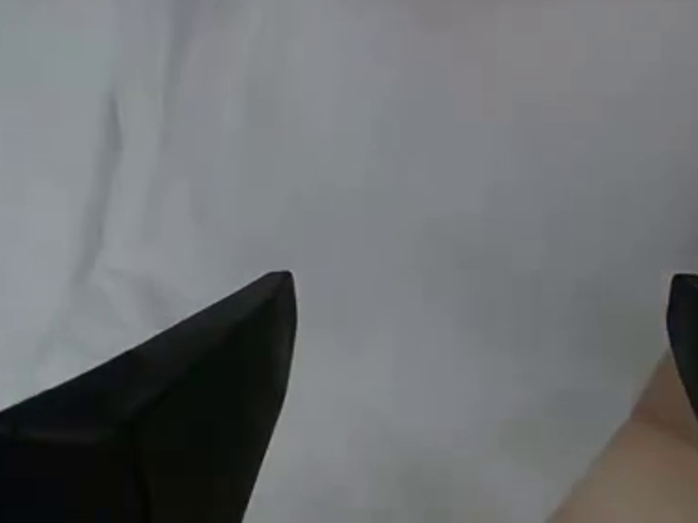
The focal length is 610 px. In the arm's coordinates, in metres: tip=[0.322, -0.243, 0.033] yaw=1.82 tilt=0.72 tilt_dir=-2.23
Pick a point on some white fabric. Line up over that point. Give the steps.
White fabric: pixel (449, 120)
Where the gripper would land: (540, 296)
Offset right in the picture: about -0.023 m
Offset up in the picture: about 0.045 m
Picture right, in the arm's axes = (cos(yaw), sin(yaw)) = (cos(1.82), sin(1.82)) = (-0.247, 0.969)
Picture up, in the arm's axes = (-sin(yaw), cos(yaw)) = (-0.969, -0.247)
Move = offset right * picture right + offset up * picture up = -0.023 * (-0.247, 0.969) + 0.045 * (-0.969, -0.247) = (-0.038, -0.033) m
New position = tip + move = (0.322, -0.243) + (-0.038, -0.033) = (0.284, -0.276) m
Distance to move = sqrt((-0.038)^2 + (-0.033)^2) = 0.050 m
Lined up to begin with (within 0.02 m)? 0.050 >= 0.02, so no
